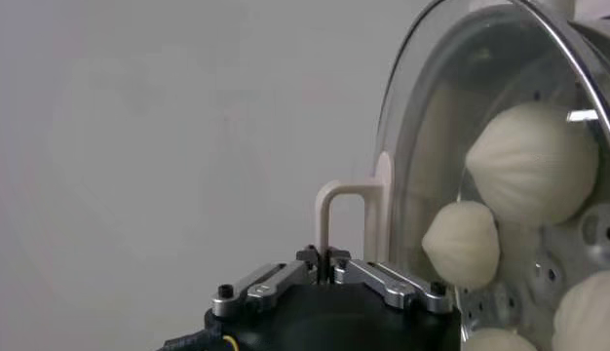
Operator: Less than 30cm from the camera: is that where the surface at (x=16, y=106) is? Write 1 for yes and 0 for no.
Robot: 0
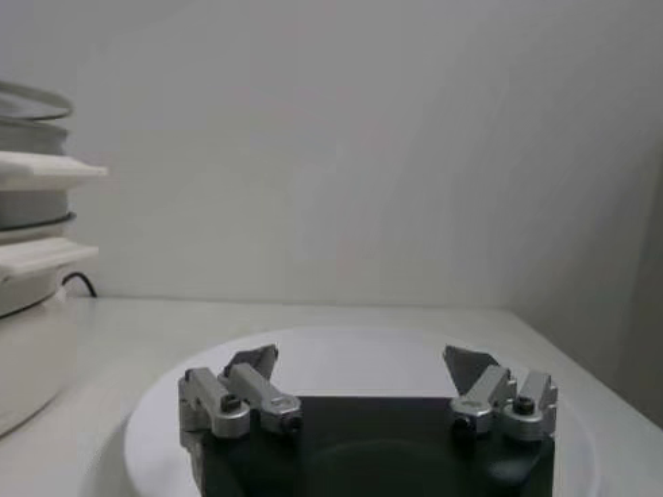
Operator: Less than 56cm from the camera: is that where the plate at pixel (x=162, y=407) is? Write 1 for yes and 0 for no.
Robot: 1
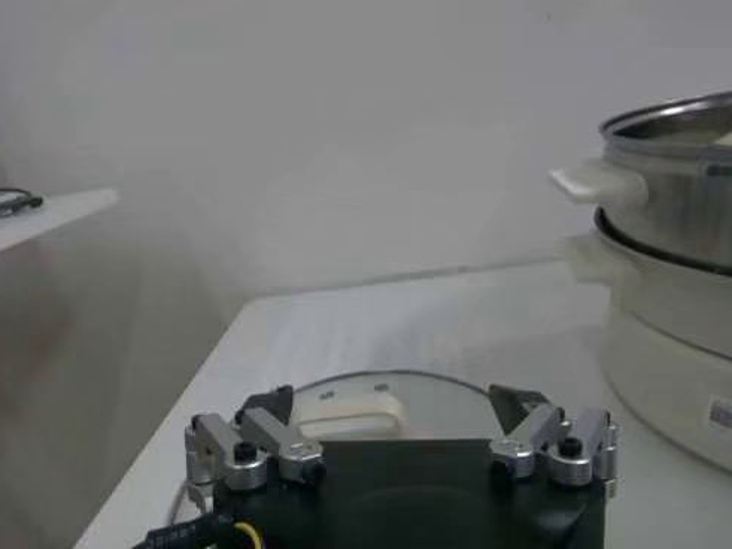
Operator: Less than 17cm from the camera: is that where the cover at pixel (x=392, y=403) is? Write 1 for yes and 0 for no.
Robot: 0
